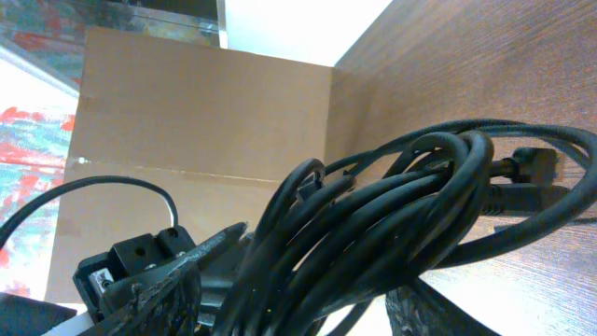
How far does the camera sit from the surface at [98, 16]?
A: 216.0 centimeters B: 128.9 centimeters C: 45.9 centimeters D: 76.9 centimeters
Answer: A
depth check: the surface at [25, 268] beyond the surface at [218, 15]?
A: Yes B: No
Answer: A
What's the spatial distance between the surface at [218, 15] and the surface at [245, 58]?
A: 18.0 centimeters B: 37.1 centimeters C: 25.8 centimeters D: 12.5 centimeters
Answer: A
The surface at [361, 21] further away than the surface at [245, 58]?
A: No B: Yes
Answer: A
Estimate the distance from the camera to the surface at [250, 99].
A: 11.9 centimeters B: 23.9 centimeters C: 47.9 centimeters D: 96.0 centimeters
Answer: D
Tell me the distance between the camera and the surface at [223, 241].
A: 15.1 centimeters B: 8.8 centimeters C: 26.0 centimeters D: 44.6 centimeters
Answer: A
